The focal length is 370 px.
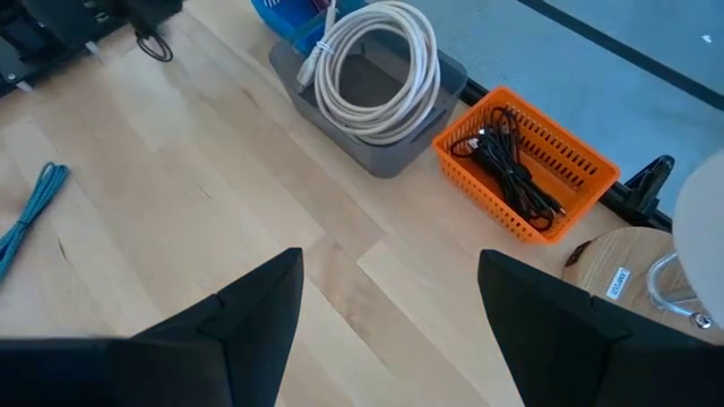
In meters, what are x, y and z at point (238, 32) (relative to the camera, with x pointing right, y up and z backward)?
(-0.183, 0.254, -0.547)

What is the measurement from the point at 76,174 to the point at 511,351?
0.554 meters

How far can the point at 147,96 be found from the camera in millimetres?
510

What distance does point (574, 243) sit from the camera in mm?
384

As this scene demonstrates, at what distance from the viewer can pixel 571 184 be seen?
401mm

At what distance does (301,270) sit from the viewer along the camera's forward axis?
0.348 ft

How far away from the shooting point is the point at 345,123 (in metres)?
0.420

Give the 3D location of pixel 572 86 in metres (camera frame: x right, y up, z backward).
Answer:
(0.864, 0.467, -1.478)

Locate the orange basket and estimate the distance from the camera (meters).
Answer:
(528, 164), 0.424 meters

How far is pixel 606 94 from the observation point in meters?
1.453

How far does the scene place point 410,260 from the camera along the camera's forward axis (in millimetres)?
392

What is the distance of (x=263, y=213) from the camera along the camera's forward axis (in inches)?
16.80

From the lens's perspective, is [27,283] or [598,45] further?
[598,45]

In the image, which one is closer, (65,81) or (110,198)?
(110,198)

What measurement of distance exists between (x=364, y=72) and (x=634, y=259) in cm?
37.1

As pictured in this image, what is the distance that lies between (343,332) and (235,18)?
19.13 inches

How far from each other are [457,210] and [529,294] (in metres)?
0.339

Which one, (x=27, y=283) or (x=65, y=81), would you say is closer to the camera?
(x=27, y=283)
